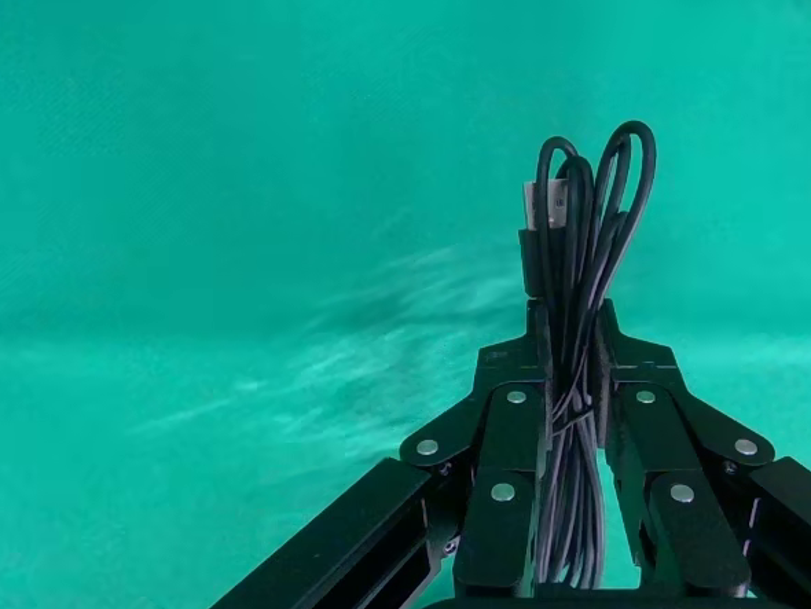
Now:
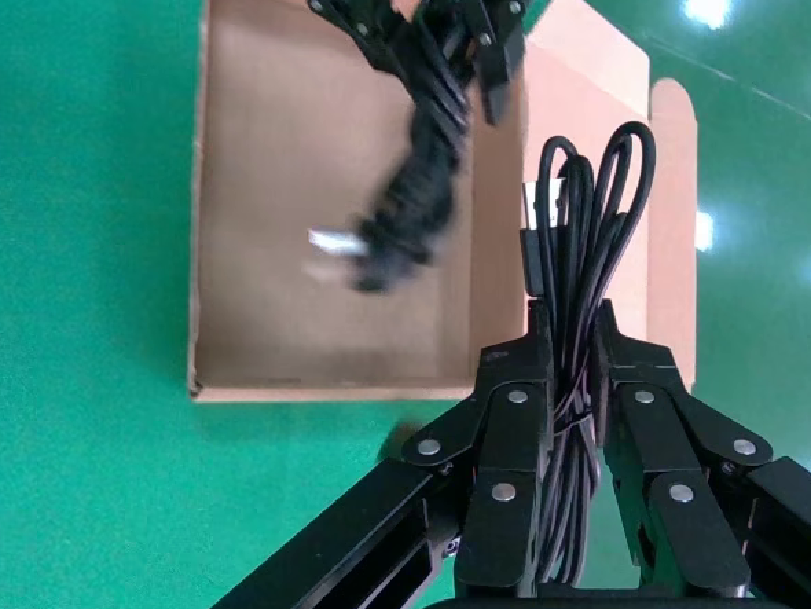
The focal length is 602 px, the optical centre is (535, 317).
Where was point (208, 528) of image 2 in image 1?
[786, 124]
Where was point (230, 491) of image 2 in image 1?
[808, 76]
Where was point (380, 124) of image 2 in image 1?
out of view
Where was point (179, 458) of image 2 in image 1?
[751, 24]
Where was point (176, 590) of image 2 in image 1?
[755, 203]
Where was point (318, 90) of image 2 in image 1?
out of view
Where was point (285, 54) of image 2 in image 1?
out of view
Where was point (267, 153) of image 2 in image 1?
out of view
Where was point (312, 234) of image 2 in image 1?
out of view
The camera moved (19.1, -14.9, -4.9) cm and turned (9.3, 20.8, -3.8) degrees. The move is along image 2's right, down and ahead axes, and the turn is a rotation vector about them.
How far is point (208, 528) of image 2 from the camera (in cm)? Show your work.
Match in image 1: (786, 124)
Lens distortion: small
Corrected for the turn = (786, 124) rotated by (-9.3, -20.8, 3.8) degrees = (557, 247)
Shift in x = 557 - 208 = 349 px
Pixels from centre = 557 - 535 = 22 px
Depth = (focal length × move right - pixels from centre × move ahead) / shift = (602 × 19.1 - 22 × (-4.9)) / 349 = (11498.2 - (-107.8)) / 349 = 11606 / 349 = 33.3 cm
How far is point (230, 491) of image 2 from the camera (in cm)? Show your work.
Match in image 1: (808, 76)
Lens distortion: small
Corrected for the turn = (808, 76) rotated by (-9.3, -20.8, 3.8) degrees = (576, 209)
Shift in x = 576 - 230 = 346 px
Pixels from centre = 576 - 535 = 41 px
Depth = (focal length × move right - pixels from centre × move ahead) / shift = (602 × 19.1 - 41 × (-4.9)) / 346 = (11498.2 - (-200.9)) / 346 = 11699.1 / 346 = 33.8 cm
